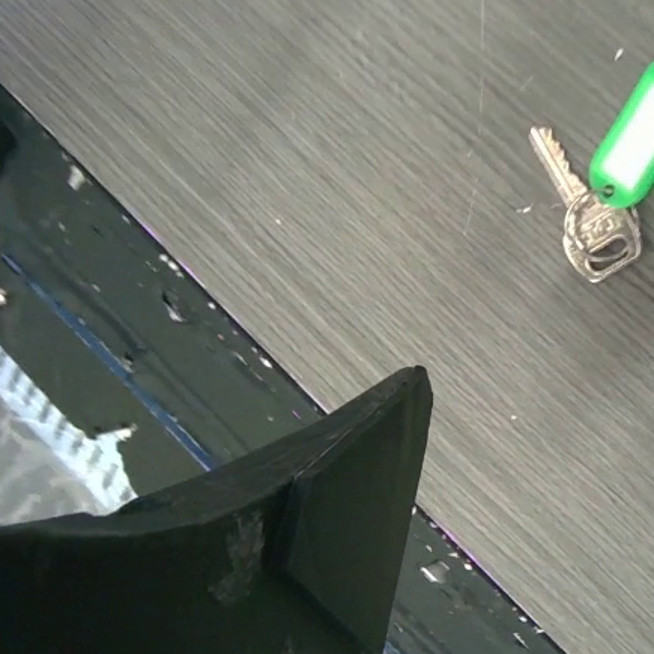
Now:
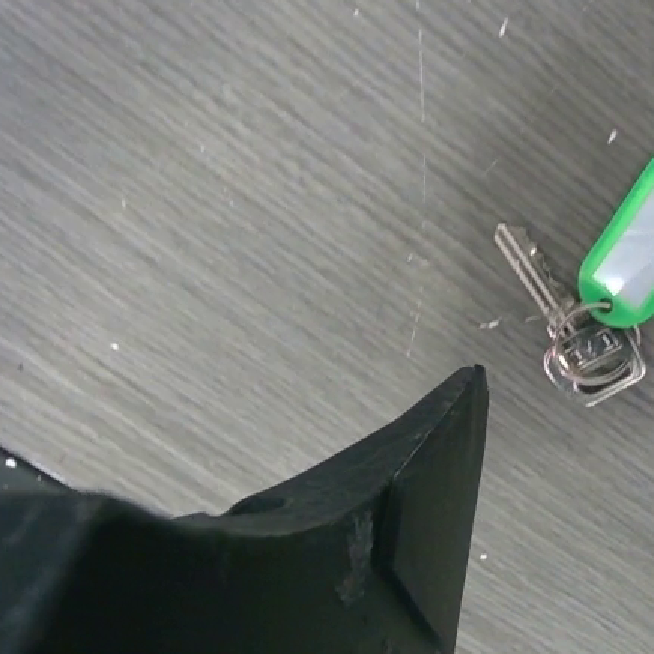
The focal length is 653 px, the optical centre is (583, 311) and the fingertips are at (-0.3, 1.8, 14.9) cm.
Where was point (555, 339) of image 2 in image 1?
[571, 223]
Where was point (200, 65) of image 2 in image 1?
[345, 18]
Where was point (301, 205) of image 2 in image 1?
[399, 115]
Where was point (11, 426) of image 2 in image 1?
[215, 279]
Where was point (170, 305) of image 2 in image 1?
[313, 191]
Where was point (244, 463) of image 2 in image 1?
[348, 317]
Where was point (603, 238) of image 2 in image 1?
[609, 136]
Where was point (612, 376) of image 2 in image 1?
[616, 255]
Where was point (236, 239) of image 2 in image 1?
[357, 142]
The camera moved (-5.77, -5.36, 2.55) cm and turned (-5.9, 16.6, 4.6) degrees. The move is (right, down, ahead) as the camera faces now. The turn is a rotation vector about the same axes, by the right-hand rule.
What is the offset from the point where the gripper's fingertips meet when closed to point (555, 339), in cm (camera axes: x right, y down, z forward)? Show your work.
Match in image 1: (571, 223)
Lens distortion: small
Corrected for the turn = (571, 223) rotated by (5.9, -16.6, -4.6) degrees = (362, 156)
Parallax in x = 362 − 555 = -193 px
Pixels from centre = 362 − 583 = -221 px
Depth = (focal length × move right − pixels from centre × move ahead) / parallax = (653 × (-5.77) − (-221) × 2.55) / (-193) = (-3767.81 − (-563.55)) / (-193) = -3204.26 / (-193) = 16.6 cm
Right of the camera = (x − centre x) × depth / focal length = (555 − 583) × 16.6 / 653 = -0.7 cm
Down from the camera = (y − centre y) × depth / focal length = (339 − 311) × 16.6 / 653 = 0.7 cm
Offset = (right, down, depth) − fingertips = (-0.7, 0.7, 16.6) − (-0.3, 1.8, 14.9) = (-0.4, -1.1, 1.7) cm
Would closing now pinch that exact spot? no
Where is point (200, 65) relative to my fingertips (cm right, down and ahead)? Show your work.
Match in image 1: (345, 18)
Lens distortion: small
Corrected for the turn = (345, 18) rotated by (5.9, -16.6, -4.6) degrees = (40, -97)
Parallax in y = -97 − 65 = -162 px
Pixels from centre = -97 − 311 = -408 px
Depth = (focal length × move down − pixels from centre × move ahead) / parallax = (653 × (-5.36) − (-408) × 2.55) / (-162) = (-3500.08 − (-1040.4)) / (-162) = -2459.68 / (-162) = 15.2 cm
Right of the camera = (x − centre x) × depth / focal length = (200 − 583) × 15.2 / 653 = -8.9 cm
Down from the camera = (y − centre y) × depth / focal length = (65 − 311) × 15.2 / 653 = -5.7 cm
Offset = (right, down, depth) − fingertips = (-8.9, -5.7, 15.2) − (-0.3, 1.8, 14.9) = (-8.6, -7.5, 0.3) cm
Would closing now pinch that exact spot? no
